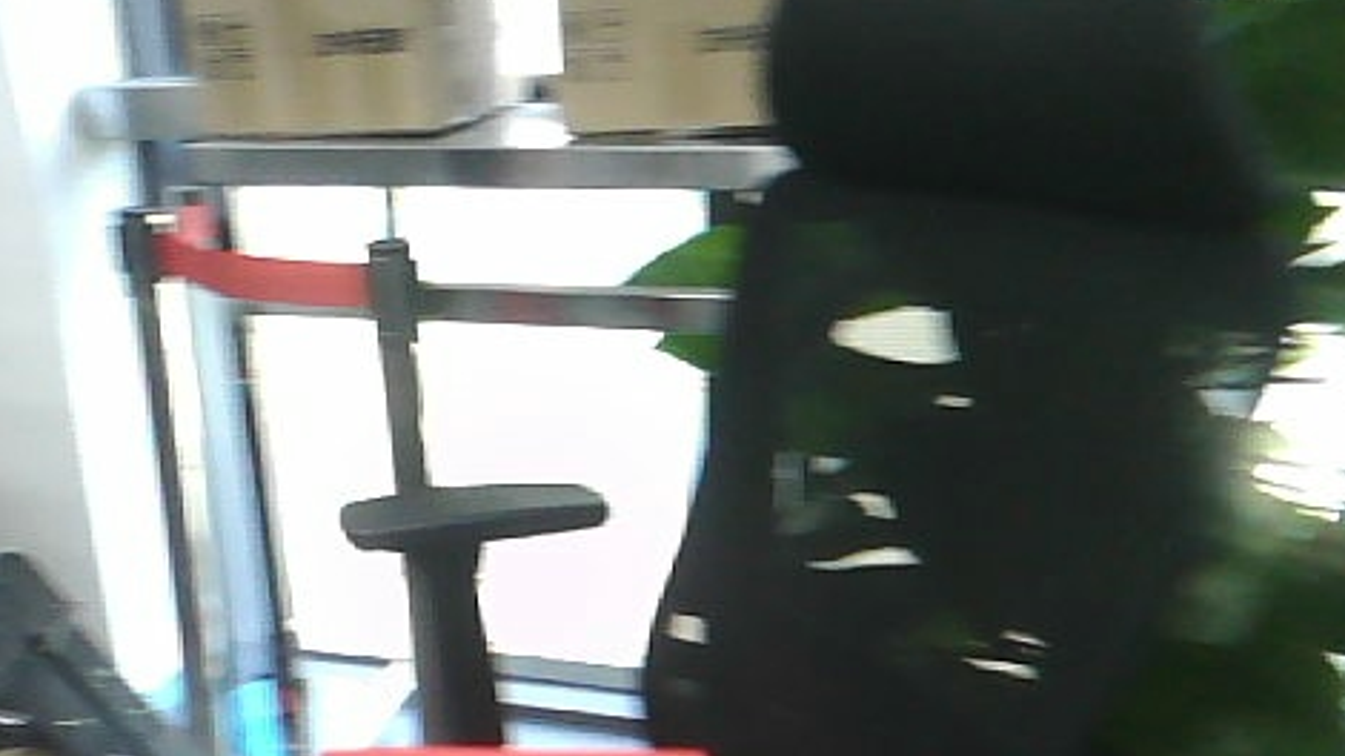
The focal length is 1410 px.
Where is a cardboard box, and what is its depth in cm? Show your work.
Location: (364, 47)
Opposite edges: (193, 56), (491, 41)
Size in pixels = √((491 - 193)² + (56 - 41)²) = 298 px
Physical size ≈ 32.5 cm
Distance from the camera = focal length · physical size / size in pixels = 1410 · 32.5 / 298 = 153.8 cm
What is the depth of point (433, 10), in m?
1.44
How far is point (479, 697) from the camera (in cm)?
119.4
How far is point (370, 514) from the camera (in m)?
1.18
